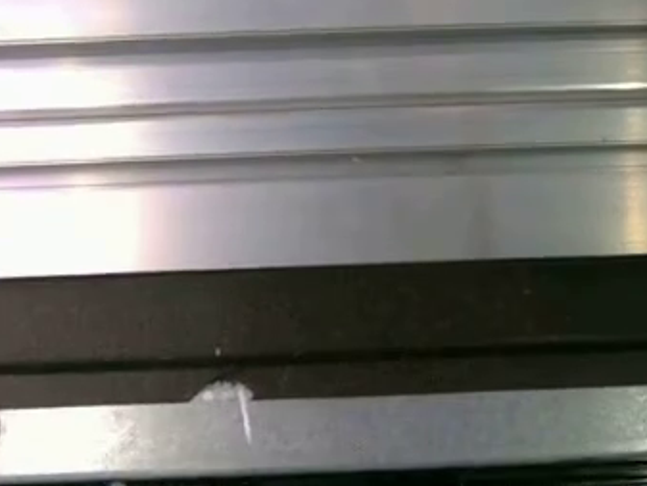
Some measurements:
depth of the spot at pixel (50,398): 0.07 m
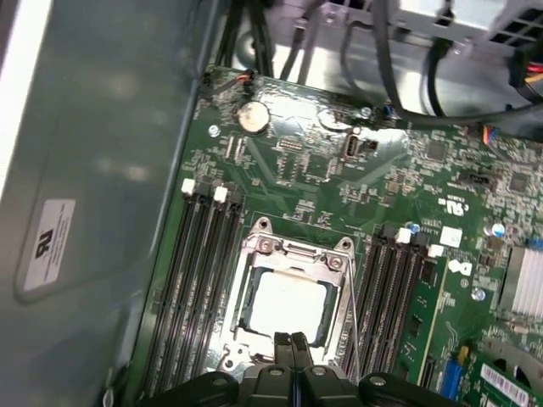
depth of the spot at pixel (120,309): 0.19 m
